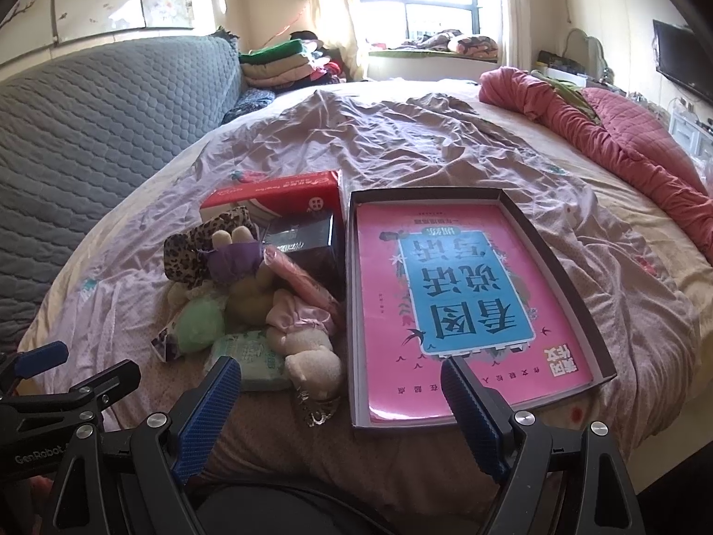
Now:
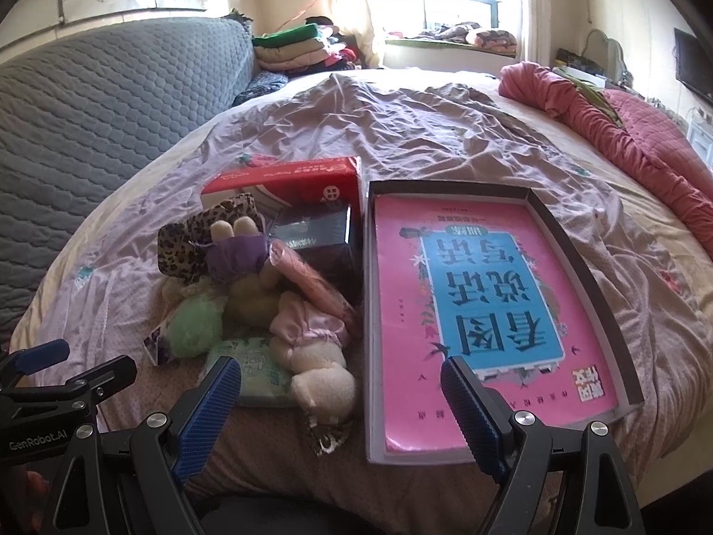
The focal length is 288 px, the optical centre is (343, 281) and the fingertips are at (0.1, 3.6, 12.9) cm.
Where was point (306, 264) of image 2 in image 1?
[295, 264]
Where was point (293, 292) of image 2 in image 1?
[285, 289]
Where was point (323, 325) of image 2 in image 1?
[311, 315]
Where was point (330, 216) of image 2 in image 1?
[316, 224]
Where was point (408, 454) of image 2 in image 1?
[390, 422]
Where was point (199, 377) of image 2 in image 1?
[203, 370]
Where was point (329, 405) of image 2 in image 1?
[318, 380]
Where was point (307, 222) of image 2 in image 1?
[296, 230]
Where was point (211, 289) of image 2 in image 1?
[214, 291]
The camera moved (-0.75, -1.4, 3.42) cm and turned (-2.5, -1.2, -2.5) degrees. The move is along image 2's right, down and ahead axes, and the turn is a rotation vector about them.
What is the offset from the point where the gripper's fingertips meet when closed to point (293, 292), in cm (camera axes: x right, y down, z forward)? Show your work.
Match in image 1: (285, 289)
Lens distortion: small
Corrected for the turn = (285, 289) rotated by (2.5, 1.2, 2.5) degrees = (291, 274)
Shift in y = 274 - 292 = -18 px
Pixels from centre = 274 - 281 = -7 px
Depth = (focal length * move down - pixels from centre * move ahead) / shift = (288 * (-1.4) - (-7) * 3.42) / (-18) = (-403.2 - (-23.94)) / (-18) = -379.26 / (-18) = 21.1 cm
Right of the camera = (x - centre x) * depth / focal length = (293 - 343) * 21.1 / 288 = -3.7 cm
Down from the camera = (y - centre y) * depth / focal length = (292 - 281) * 21.1 / 288 = 0.8 cm
Offset = (right, down, depth) - fingertips = (-3.7, 0.8, 21.1) - (0.1, 3.6, 12.9) = (-3.8, -2.8, 8.2) cm
Between the fingers? no
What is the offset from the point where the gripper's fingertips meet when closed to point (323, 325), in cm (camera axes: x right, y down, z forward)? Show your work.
Match in image 1: (311, 315)
Lens distortion: small
Corrected for the turn = (311, 315) rotated by (2.5, 1.2, 2.5) degrees = (316, 301)
Shift in y = 301 - 325 = -24 px
Pixels from centre = 301 - 281 = 20 px
Depth = (focal length * move down - pixels from centre * move ahead) / shift = (288 * (-1.4) - 20 * 3.42) / (-24) = (-403.2 - 68.4) / (-24) = -471.6 / (-24) = 19.7 cm
Right of the camera = (x - centre x) * depth / focal length = (323 - 343) * 19.7 / 288 = -1.4 cm
Down from the camera = (y - centre y) * depth / focal length = (325 - 281) * 19.7 / 288 = 3.0 cm
Offset = (right, down, depth) - fingertips = (-1.4, 3.0, 19.7) - (0.1, 3.6, 12.9) = (-1.5, -0.6, 6.8) cm
Between the fingers? no
